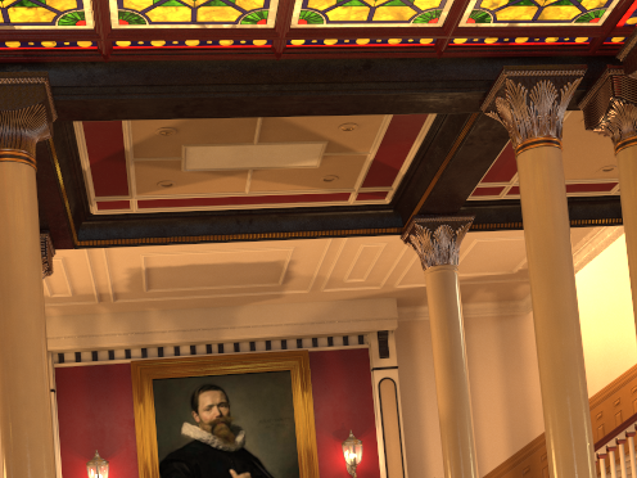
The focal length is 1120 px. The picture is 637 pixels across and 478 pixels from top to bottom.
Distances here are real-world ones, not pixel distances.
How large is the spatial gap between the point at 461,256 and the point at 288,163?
4404 mm

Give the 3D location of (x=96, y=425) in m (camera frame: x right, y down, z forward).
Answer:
(-3.10, 2.59, 15.71)

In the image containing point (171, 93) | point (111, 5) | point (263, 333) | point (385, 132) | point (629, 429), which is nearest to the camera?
point (111, 5)

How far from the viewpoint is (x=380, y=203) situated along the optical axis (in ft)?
40.2

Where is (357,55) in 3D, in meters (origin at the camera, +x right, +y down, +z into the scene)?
(0.28, -1.34, 9.02)

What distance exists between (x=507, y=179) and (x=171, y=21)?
186 inches

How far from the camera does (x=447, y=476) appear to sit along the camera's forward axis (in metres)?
11.2

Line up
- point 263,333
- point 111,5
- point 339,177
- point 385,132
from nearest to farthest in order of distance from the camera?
1. point 111,5
2. point 385,132
3. point 339,177
4. point 263,333

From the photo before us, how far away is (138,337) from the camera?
51.9 ft

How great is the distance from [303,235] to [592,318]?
6963 mm

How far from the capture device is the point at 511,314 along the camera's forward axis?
17288 mm

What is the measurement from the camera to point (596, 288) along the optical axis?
1763 cm

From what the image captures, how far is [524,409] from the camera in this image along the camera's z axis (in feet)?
55.3

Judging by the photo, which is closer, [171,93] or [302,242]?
[171,93]

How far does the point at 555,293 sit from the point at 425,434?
841 cm

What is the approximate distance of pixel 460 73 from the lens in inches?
362

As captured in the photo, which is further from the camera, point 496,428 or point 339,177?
point 496,428

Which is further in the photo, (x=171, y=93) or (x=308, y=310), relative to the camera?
(x=308, y=310)

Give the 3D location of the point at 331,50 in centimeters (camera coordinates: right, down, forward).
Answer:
(8, -137, 897)

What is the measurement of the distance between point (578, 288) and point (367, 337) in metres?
3.53

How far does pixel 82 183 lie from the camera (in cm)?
1102

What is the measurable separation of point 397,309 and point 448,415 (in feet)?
18.7

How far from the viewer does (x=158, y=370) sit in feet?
52.5
